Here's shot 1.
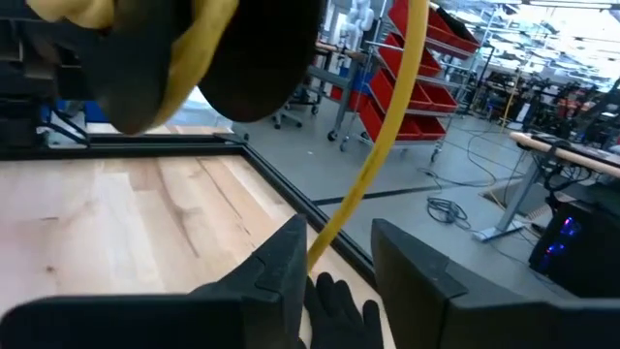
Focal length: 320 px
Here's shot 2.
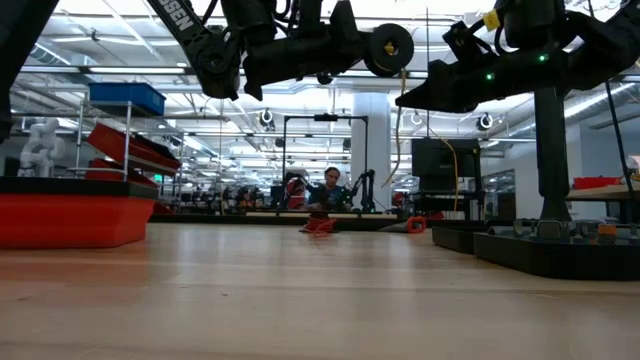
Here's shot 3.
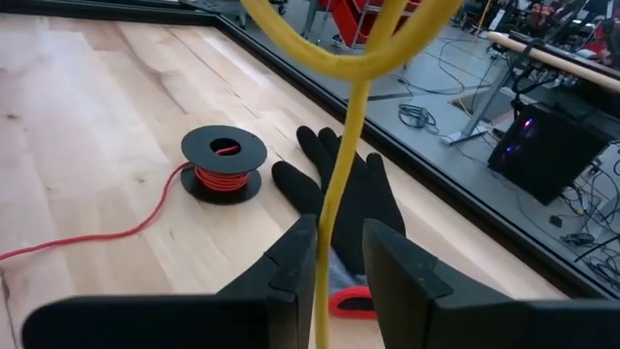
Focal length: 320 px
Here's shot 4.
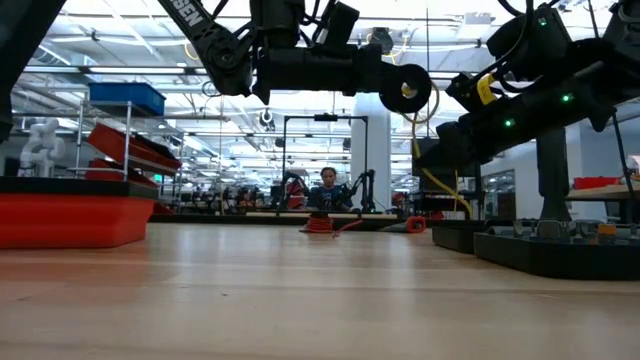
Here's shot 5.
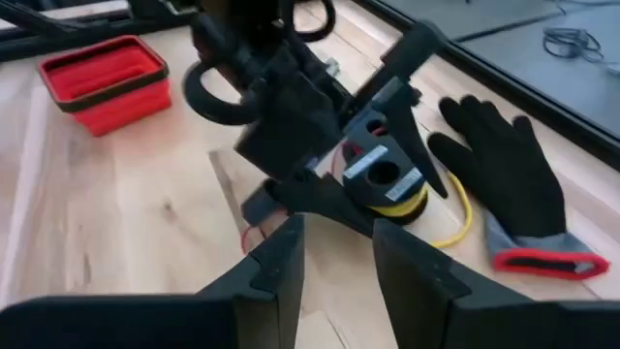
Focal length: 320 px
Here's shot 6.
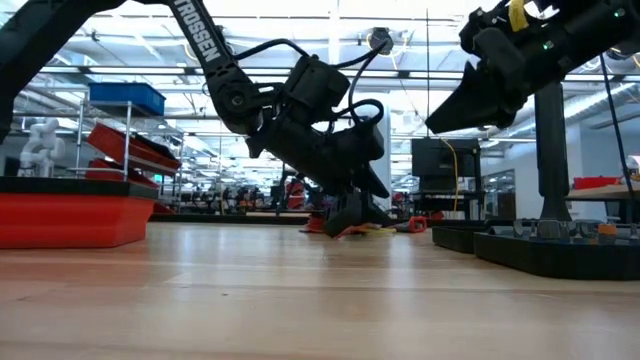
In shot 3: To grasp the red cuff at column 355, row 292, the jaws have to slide right.
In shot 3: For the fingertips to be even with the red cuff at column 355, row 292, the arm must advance 62 mm.
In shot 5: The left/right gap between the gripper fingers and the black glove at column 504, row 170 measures 169 mm right.
